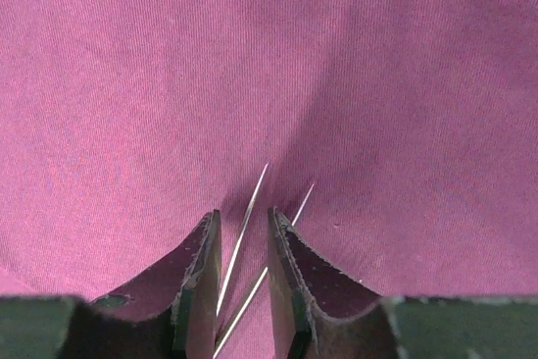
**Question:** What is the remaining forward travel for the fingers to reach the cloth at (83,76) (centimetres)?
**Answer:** 3.1 centimeters forward.

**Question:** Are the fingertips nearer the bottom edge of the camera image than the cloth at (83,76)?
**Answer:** Yes.

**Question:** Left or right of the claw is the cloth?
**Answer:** Left, no doubt.

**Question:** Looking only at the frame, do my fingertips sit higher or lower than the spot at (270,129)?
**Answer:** The fingertips are lower in the frame.

